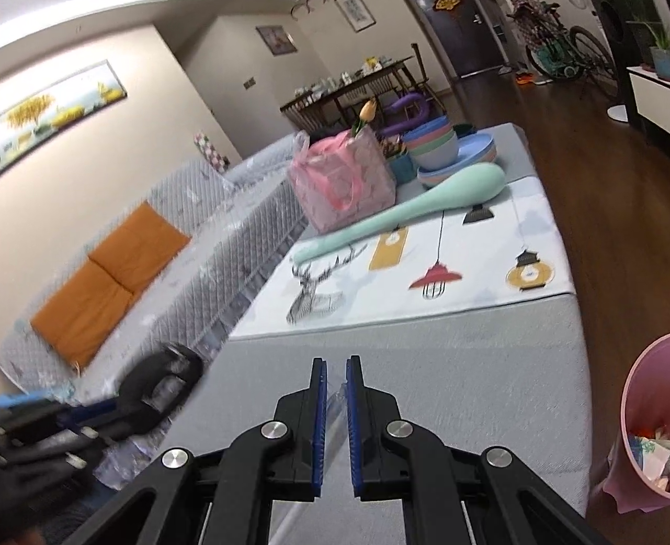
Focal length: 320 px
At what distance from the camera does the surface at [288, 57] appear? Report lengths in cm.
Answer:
Looks like 353.2cm.
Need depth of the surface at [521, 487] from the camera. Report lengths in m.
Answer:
I'd estimate 0.048m.
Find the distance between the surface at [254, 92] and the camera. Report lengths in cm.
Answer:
311.0cm from the camera.
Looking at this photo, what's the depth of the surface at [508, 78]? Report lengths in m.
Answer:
About 3.289m from the camera.
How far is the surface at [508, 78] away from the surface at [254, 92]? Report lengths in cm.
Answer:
Estimated: 327.1cm.
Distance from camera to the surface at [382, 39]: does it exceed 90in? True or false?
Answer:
true
